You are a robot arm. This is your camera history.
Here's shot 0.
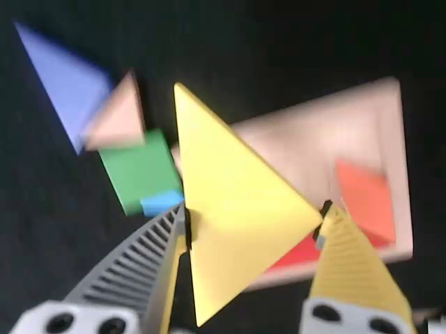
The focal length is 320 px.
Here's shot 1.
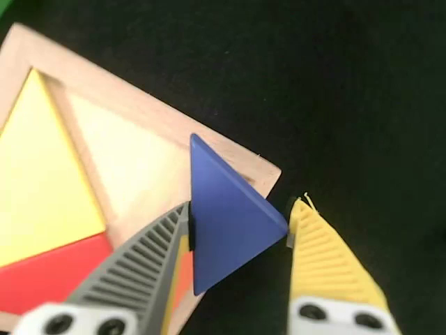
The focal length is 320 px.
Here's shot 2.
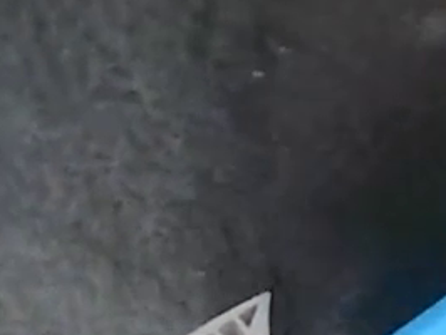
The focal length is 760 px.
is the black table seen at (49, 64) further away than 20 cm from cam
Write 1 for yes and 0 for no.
0
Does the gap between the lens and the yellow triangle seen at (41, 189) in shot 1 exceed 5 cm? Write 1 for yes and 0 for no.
1
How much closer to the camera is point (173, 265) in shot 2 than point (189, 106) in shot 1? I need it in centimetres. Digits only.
2.4
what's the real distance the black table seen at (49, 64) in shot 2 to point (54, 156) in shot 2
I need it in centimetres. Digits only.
1.4
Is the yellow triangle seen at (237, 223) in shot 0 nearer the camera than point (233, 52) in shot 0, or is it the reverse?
yellow triangle seen at (237, 223) in shot 0
